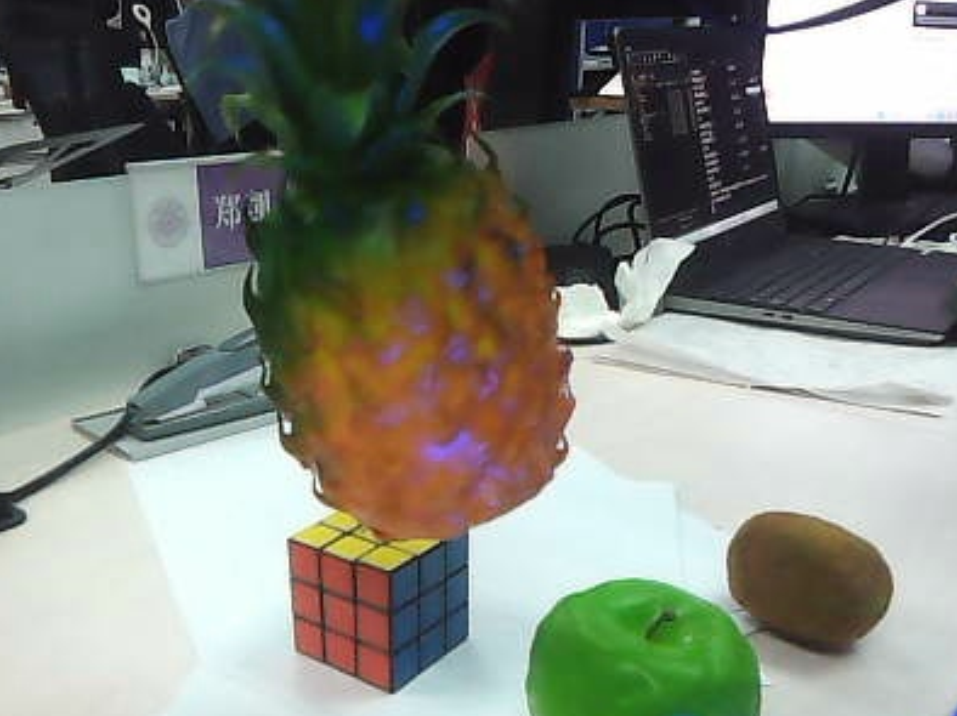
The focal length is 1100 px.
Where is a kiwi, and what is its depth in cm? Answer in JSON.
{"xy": [805, 581], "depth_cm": 48.0}
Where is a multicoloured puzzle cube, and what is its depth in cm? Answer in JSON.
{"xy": [380, 600], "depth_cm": 44.6}
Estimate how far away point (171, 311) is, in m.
0.843
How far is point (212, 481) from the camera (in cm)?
67.8
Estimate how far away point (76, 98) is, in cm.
242.0
